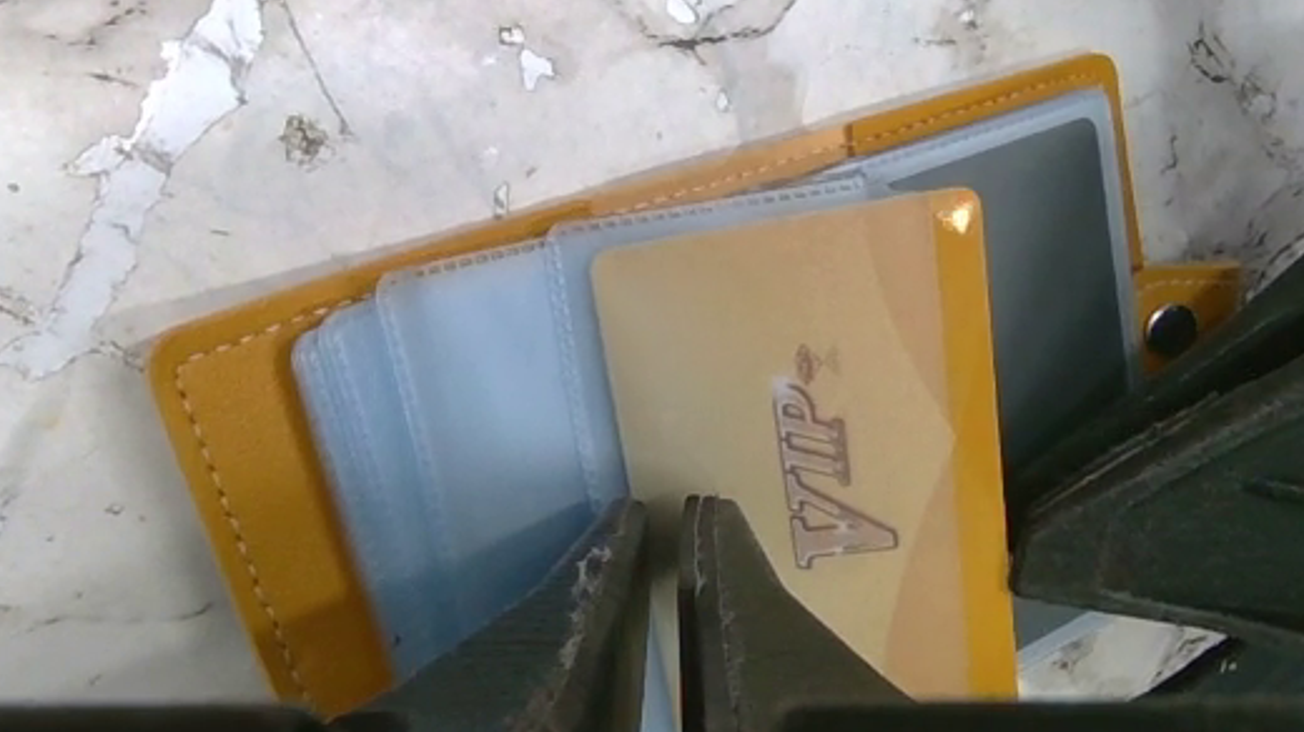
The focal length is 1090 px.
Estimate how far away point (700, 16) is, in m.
0.151
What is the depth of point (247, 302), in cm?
12.8
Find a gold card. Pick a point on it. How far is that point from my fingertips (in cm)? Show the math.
Where the fingertips would meet: at (669, 521), depth ~ 14.9 cm
Gold card: at (796, 332), depth ~ 14.8 cm
Forward = object depth - fingertip depth = 14.8 - 14.9 = -0.1 cm
Right of the fingertips ~ 1.7 cm
Down from the fingertips ~ -2.6 cm
Total distance = sqrt(forward**2 + right**2 + down**2) = sqrt((-0.1)**2 + 1.7**2 + (-2.6)**2) = 3.1 cm
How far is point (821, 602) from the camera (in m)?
0.160
